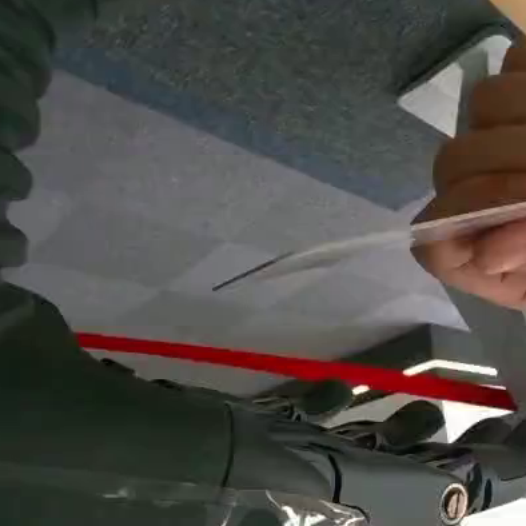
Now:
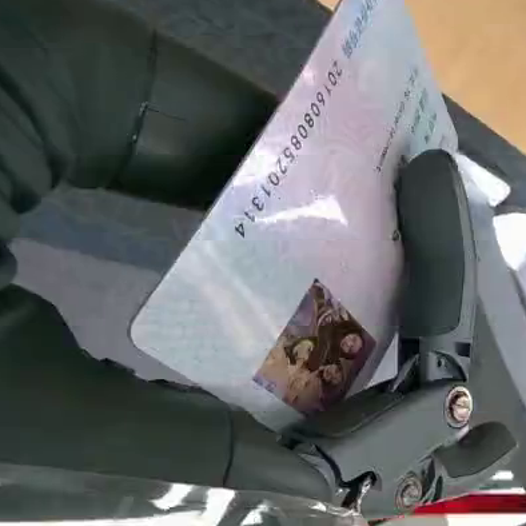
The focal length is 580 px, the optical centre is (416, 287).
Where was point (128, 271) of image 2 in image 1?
[155, 118]
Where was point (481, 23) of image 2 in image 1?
out of view
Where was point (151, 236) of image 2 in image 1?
[178, 85]
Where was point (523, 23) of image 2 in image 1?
out of view
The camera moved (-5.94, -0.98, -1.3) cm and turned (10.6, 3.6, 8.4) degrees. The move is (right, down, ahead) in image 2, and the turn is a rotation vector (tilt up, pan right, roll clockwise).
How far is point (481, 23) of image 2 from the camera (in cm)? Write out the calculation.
Same point in image 1: out of view, so can't triangulate
Depth ~ 32.6 cm
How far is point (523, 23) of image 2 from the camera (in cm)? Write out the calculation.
Same point in image 1: out of view, so can't triangulate
Depth ~ 33.5 cm
